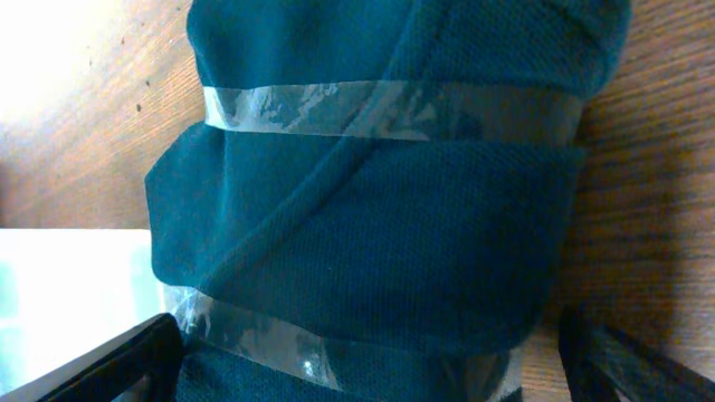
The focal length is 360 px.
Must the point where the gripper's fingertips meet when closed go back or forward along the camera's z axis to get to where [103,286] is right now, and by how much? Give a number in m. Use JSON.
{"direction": "forward", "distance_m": 0.204}

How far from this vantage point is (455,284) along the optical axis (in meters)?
0.072

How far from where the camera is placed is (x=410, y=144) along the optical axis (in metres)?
0.075

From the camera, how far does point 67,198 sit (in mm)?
351

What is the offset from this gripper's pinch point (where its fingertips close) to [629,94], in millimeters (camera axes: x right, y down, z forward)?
(73, -63, 0)

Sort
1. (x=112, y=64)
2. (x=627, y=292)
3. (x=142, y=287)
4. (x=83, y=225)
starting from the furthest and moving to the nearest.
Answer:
(x=83, y=225) > (x=112, y=64) > (x=142, y=287) > (x=627, y=292)

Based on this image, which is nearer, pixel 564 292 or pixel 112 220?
pixel 564 292

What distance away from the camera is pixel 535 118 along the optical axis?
0.072m

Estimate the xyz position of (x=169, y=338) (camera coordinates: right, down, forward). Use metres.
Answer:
(-0.043, 0.032, 0.083)

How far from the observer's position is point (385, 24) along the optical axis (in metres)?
0.076

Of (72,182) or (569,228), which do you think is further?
(72,182)

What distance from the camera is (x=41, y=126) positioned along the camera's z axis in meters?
0.398

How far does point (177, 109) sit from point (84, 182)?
168 millimetres

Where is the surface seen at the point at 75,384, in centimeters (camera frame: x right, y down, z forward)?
(-4.7, 3.1, 6.0)

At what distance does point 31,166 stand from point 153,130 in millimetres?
303

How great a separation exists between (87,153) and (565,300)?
373 mm

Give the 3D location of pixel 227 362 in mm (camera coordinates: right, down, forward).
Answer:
(-31, 40, 89)

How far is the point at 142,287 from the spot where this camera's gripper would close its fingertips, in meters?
0.221

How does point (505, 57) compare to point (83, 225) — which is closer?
point (505, 57)

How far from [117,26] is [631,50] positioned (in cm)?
33.1

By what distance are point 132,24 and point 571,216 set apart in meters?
0.307

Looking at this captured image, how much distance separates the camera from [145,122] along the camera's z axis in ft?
0.830

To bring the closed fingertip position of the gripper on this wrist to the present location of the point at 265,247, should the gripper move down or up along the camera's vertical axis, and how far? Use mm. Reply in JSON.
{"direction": "up", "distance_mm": 24}

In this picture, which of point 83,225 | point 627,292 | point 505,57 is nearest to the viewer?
point 505,57

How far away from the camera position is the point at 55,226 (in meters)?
0.373

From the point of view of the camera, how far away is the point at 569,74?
0.071m

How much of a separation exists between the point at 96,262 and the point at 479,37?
1.150ft
